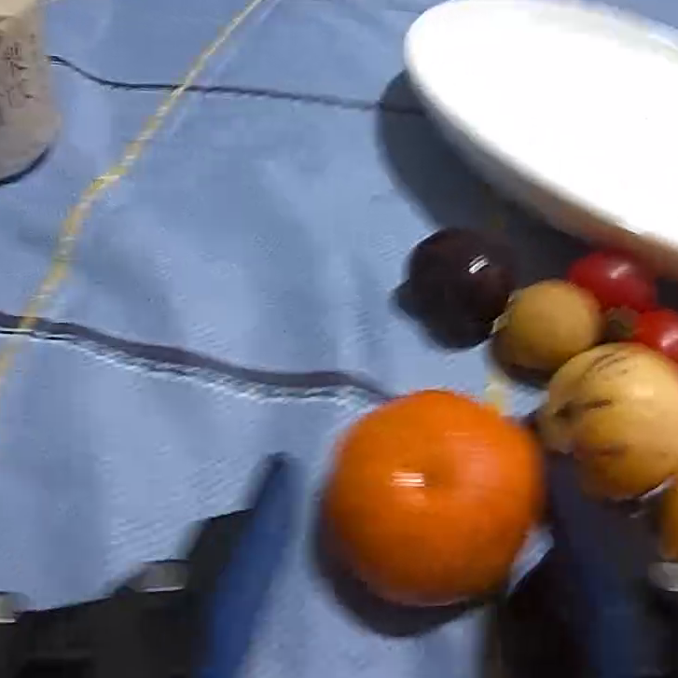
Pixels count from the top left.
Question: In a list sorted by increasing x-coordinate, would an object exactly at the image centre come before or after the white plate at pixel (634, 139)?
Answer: before

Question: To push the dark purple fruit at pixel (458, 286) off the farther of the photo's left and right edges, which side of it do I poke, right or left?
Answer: right

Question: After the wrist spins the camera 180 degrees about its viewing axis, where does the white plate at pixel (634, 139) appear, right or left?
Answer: left

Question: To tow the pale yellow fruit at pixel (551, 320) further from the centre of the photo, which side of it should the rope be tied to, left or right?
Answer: right

